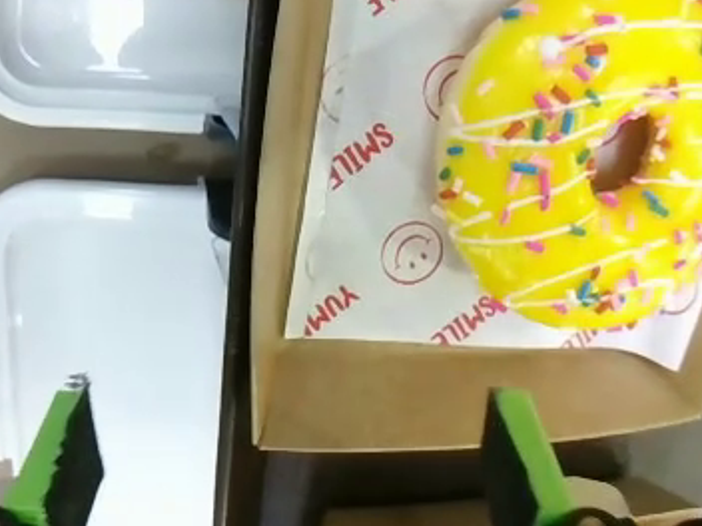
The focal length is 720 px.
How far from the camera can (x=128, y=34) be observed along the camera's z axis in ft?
1.120

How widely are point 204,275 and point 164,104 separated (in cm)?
10.3

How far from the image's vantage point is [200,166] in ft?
1.275

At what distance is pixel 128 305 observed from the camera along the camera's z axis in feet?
1.318

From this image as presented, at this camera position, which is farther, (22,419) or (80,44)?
(22,419)

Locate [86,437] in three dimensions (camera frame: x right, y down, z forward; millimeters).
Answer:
(-52, 36, 136)

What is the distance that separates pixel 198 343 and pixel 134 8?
19.6 centimetres

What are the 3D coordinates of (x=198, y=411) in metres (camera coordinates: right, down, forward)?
(-0.094, 0.094, 0.441)

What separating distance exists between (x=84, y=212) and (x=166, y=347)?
9.9 cm

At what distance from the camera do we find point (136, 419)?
0.434 meters

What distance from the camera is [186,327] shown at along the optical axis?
414 millimetres

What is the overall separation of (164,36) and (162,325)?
6.55 inches

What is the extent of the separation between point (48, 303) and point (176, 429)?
11.5cm

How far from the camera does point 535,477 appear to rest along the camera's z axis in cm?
11.9

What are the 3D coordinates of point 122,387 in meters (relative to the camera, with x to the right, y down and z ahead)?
(-0.137, 0.078, 0.423)

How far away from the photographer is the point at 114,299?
0.398 m

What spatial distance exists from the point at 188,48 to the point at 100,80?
4.8cm

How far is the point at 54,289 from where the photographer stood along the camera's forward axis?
15.27 inches

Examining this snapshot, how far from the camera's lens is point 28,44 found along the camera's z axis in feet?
1.087
